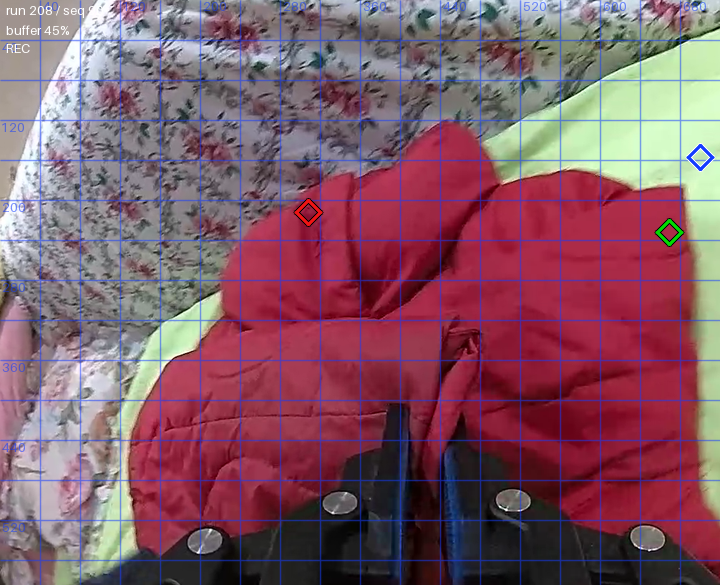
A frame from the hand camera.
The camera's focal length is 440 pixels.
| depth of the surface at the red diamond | 0.347 m. |
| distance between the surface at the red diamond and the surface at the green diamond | 0.262 m. |
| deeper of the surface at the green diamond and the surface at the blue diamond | The surface at the blue diamond. |
